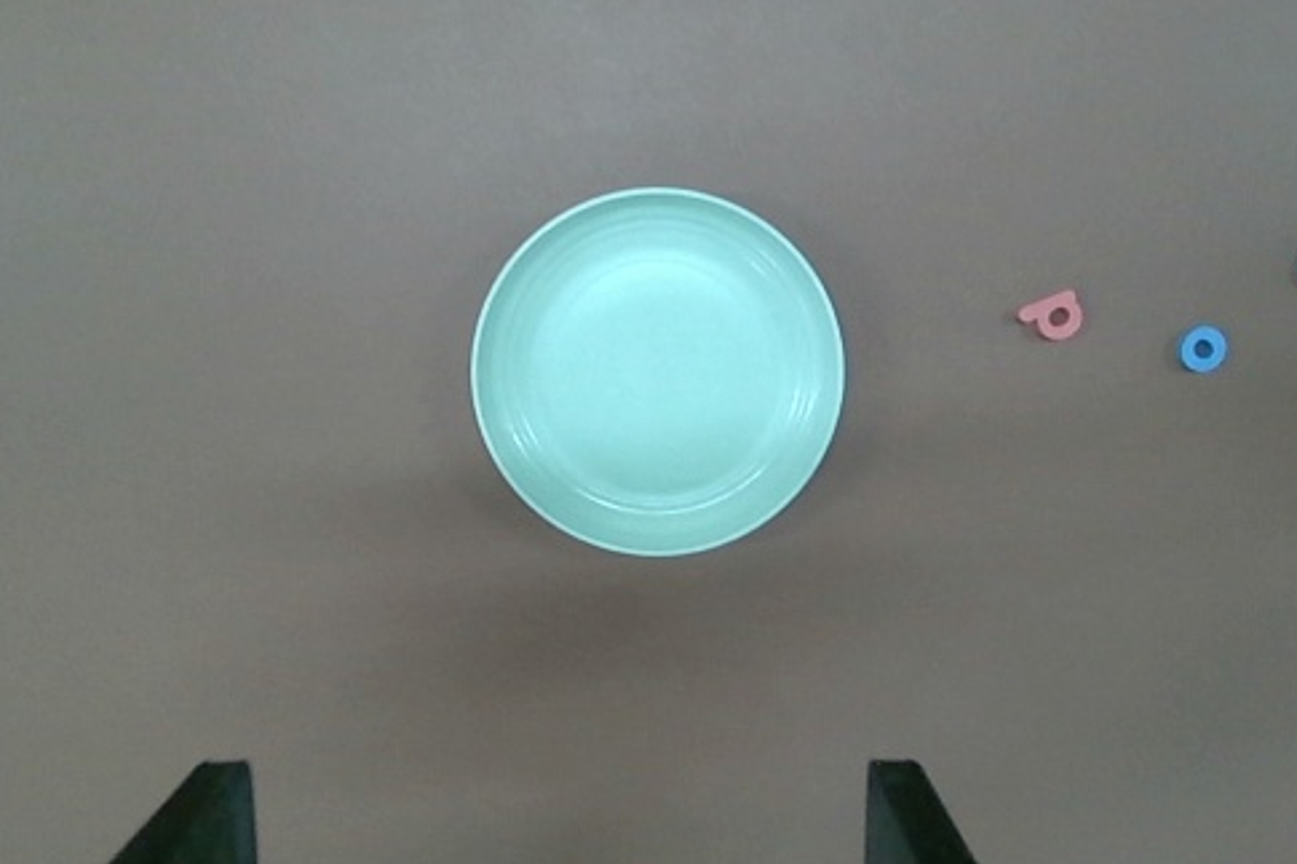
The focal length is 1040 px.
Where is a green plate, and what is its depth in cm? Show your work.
Pixel: (659, 365)
Endpoints: (528, 242), (787, 501)
Size in pixels = √((787 − 528)² + (501 − 242)²) = 366 px
Real size ≈ 19.6 cm
Depth = focal length × real size / size in pixels = 1040 × 19.6 / 366 = 55.7 cm
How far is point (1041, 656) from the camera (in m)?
0.602
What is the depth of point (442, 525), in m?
0.590
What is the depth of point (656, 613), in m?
0.598
